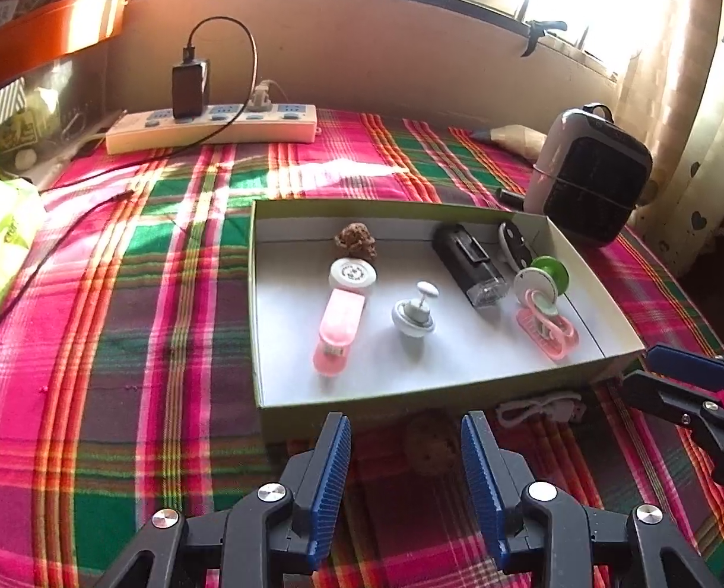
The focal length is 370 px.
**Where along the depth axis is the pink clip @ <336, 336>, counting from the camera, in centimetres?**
The pink clip @ <336, 336> sits about 17.0 centimetres away.

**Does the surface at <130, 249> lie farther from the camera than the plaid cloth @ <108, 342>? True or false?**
True.

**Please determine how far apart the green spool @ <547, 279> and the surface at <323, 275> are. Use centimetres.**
I'd say 14.9 centimetres.

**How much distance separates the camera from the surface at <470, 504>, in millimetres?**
Around 145 millimetres.

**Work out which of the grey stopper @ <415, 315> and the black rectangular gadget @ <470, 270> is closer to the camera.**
The grey stopper is nearer.

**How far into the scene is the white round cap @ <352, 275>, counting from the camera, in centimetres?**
That's 21.1 centimetres.

